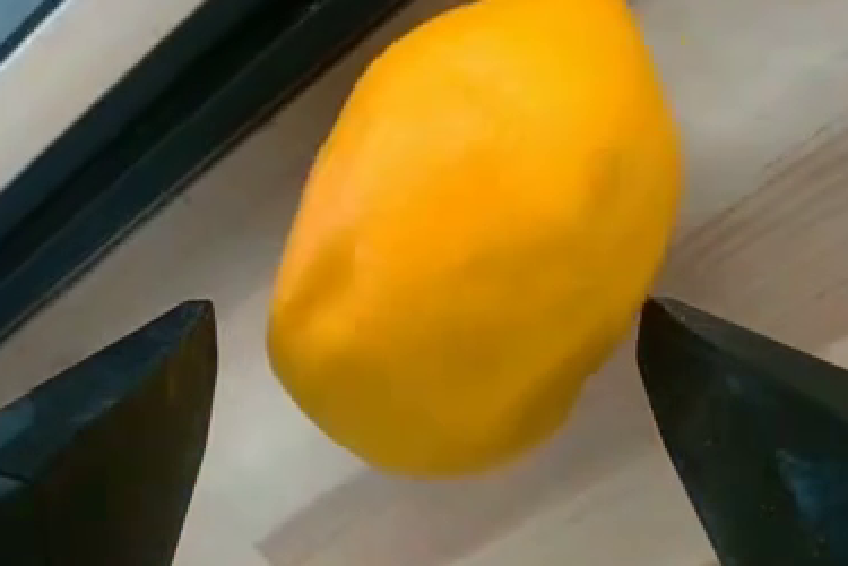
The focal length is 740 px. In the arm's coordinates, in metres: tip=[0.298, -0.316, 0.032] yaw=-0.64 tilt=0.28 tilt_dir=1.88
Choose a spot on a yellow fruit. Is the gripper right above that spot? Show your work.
Yellow fruit: pixel (478, 247)
Going straight down, the gripper lands at: (445, 333)
Offset right in the image ~ 0.006 m
Offset up in the image ~ 0.016 m
Image right, in the arm's axes = (cos(yaw), sin(yaw)) = (cos(-0.64), sin(-0.64)) = (0.802, -0.597)
Image up, in the arm's axes = (-sin(yaw), cos(yaw)) = (0.597, 0.802)
Move = offset right * image right + offset up * image up = 0.006 * (0.802, -0.597) + 0.016 * (0.597, 0.802) = (0.014, 0.009) m
New position = tip + move = (0.298, -0.316) + (0.014, 0.009) = (0.312, -0.307) m
Length of the move = sqrt(0.014**2 + 0.009**2) = 0.017 m
Lined up (within 0.02 m)? 0.017 < 0.02, so yes
